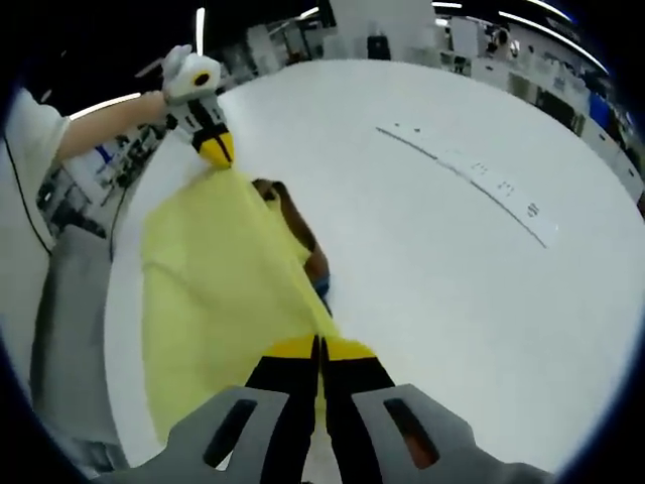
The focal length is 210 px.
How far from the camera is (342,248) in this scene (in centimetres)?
18.5

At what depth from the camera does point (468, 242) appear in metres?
0.15

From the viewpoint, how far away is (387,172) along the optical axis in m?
0.23

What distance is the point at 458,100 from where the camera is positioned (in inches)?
13.10

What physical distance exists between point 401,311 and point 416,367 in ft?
0.14

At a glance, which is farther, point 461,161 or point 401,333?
point 461,161

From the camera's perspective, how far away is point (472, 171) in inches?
7.81

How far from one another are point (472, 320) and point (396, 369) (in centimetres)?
6.6

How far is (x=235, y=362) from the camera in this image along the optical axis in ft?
0.40

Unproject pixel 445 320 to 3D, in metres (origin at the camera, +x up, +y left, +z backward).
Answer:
(-0.055, -0.090, -0.126)

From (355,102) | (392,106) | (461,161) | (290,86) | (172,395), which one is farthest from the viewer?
(290,86)

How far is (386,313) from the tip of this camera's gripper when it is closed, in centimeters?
4.0

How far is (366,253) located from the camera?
176mm

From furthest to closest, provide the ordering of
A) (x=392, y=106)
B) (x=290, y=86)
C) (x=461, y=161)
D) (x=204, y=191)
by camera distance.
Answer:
(x=290, y=86) → (x=392, y=106) → (x=204, y=191) → (x=461, y=161)

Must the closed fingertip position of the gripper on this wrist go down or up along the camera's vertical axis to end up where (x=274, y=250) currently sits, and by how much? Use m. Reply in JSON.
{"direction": "up", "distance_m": 0.048}

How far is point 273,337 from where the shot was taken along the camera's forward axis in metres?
0.13

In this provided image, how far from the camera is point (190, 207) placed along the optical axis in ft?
0.83

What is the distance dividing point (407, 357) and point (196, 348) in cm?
16.5

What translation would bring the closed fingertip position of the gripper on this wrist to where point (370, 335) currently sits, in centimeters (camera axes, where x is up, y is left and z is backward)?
(-0.9, -2.4, -0.9)

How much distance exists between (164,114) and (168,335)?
1.017ft

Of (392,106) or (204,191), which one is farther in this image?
(392,106)

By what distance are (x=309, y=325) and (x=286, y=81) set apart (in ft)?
3.48

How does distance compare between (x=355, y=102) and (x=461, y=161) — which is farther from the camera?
(x=355, y=102)

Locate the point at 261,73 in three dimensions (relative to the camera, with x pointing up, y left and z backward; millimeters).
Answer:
(4052, 1393, -3802)

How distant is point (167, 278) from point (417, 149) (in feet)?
1.12

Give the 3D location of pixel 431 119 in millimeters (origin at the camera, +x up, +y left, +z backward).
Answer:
(212, -193, -288)

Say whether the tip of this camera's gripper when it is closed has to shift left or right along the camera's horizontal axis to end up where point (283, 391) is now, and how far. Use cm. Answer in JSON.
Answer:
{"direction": "left", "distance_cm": 2.4}
